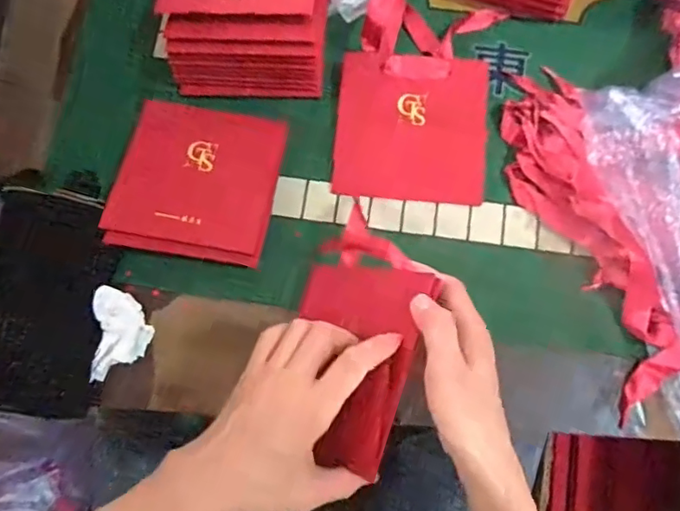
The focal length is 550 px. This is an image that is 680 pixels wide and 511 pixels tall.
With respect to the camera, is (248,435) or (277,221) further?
(277,221)

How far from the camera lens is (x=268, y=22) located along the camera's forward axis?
0.474 meters

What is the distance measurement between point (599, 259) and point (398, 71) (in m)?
0.250

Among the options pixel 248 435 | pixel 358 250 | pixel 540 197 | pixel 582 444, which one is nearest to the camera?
pixel 248 435

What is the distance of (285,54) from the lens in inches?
19.46

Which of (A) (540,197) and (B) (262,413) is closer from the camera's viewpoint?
(B) (262,413)

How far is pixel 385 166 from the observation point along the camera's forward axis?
1.696 ft

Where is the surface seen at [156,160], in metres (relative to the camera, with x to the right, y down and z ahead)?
(-0.168, -0.087, 0.497)

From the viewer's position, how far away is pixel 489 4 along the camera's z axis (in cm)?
55.3

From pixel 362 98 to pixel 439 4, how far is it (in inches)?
5.47

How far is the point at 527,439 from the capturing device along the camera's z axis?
0.511 m

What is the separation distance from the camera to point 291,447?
328mm

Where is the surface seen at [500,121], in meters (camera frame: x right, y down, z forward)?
(0.153, -0.127, 0.521)

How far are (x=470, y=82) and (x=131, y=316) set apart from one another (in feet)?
1.248

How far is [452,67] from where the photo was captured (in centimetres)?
52.0

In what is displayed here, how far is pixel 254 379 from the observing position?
354 mm

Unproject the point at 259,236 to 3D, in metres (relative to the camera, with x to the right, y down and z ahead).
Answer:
(-0.075, -0.017, 0.506)

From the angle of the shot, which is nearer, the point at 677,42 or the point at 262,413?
the point at 262,413

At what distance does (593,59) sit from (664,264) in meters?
0.239

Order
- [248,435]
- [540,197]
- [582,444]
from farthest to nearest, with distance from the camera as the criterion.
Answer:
1. [582,444]
2. [540,197]
3. [248,435]

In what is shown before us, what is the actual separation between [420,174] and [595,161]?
14.9cm

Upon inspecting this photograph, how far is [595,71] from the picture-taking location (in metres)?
0.537
